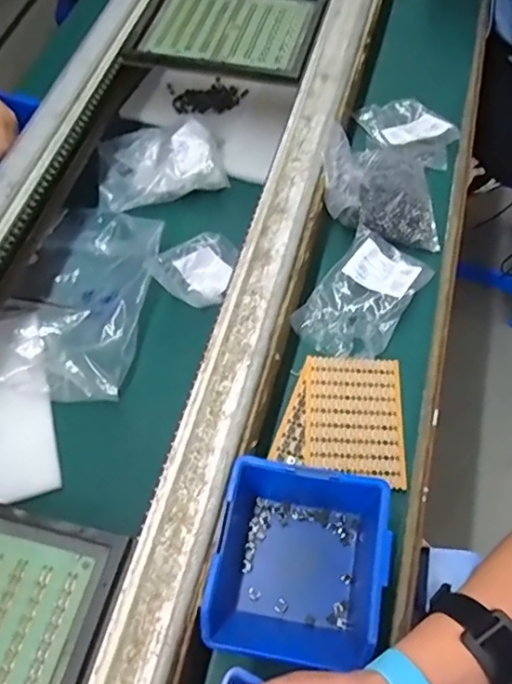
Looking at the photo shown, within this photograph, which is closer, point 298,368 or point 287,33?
point 298,368

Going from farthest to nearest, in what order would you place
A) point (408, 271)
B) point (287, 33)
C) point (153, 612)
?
point (287, 33) > point (408, 271) > point (153, 612)

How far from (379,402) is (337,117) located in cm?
32.1

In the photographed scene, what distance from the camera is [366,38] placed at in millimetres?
687

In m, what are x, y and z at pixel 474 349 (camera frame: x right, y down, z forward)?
(0.500, 0.018, 1.243)

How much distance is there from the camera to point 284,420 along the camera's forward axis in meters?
0.499

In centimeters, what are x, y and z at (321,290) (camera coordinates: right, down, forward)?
(6.8, -5.2, 57.1)

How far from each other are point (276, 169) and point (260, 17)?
27.5cm

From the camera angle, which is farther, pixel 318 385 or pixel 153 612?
pixel 318 385

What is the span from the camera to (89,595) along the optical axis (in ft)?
1.266

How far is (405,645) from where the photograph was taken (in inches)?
12.89

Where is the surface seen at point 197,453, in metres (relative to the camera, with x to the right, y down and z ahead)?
(-0.045, 0.087, 0.425)

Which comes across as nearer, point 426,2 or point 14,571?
point 14,571

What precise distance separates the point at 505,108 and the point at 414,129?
33.9 centimetres

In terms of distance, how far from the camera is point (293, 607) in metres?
0.422

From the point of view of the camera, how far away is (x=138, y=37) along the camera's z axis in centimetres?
71.2

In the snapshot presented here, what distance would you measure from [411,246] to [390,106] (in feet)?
0.746

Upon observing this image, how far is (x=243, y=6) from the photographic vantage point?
0.724 m

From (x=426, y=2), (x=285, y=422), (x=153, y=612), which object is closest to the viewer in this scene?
(x=153, y=612)

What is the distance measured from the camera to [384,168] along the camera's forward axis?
584 mm

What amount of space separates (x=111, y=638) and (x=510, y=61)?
97.4 cm

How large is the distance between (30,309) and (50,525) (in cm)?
30.2

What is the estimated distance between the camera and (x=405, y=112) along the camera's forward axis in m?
0.693
